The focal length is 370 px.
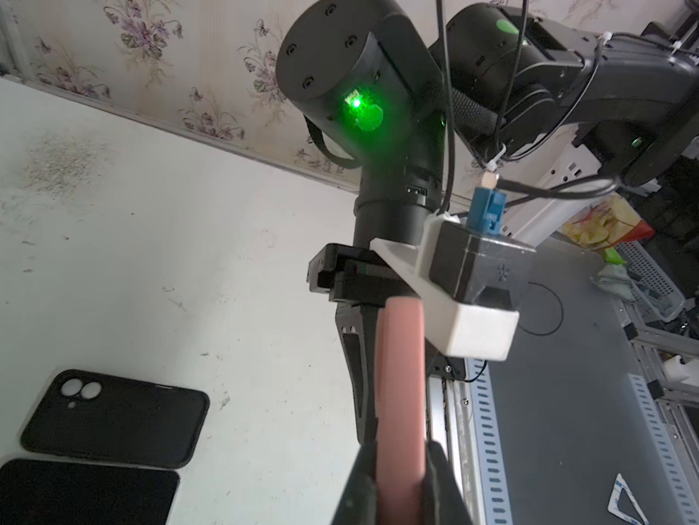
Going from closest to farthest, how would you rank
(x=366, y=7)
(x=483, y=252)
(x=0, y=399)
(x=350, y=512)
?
(x=350, y=512) < (x=483, y=252) < (x=366, y=7) < (x=0, y=399)

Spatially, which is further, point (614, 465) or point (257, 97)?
point (257, 97)

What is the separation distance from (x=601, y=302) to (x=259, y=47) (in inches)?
33.21

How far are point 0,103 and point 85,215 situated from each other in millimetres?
239

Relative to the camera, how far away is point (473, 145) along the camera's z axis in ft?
0.715

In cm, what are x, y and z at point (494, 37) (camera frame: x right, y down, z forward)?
(8.7, -12.6, 20.7)

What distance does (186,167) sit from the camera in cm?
65.7

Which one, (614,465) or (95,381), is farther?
(614,465)

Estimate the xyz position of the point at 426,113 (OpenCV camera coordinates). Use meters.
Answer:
(0.047, -0.083, 0.214)

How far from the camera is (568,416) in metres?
0.580

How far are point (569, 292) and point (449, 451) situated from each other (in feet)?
1.524

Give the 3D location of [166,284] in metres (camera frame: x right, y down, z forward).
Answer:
(-0.237, 0.026, 0.534)

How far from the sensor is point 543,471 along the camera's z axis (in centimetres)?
51.8

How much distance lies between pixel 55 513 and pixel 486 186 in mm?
458

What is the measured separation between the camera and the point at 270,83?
0.696m

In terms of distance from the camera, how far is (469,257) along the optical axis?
5.11 inches

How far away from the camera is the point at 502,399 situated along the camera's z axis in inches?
22.27

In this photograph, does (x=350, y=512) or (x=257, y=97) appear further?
(x=257, y=97)

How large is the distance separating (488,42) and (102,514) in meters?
0.492

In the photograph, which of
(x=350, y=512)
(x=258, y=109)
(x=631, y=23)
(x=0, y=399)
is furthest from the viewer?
(x=258, y=109)

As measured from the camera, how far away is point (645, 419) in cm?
61.9

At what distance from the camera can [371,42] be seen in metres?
0.168

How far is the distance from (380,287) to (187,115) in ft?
2.308
